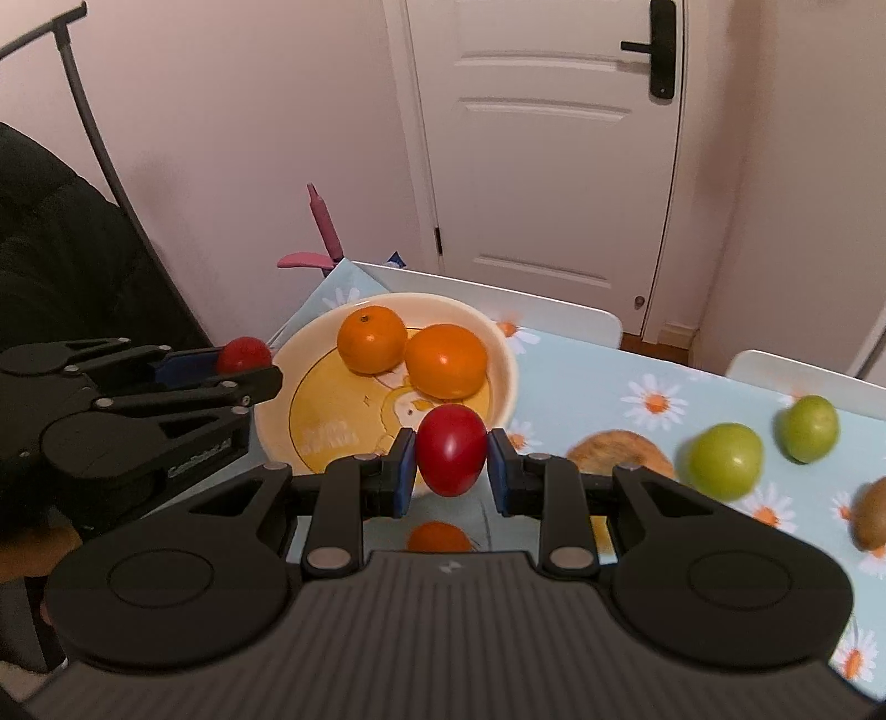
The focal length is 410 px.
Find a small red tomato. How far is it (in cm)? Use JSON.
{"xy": [450, 438], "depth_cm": 12.9}
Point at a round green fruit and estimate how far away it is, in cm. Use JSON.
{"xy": [727, 453], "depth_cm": 20.8}
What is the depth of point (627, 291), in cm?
127.3
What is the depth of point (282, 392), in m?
0.32
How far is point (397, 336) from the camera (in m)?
0.33
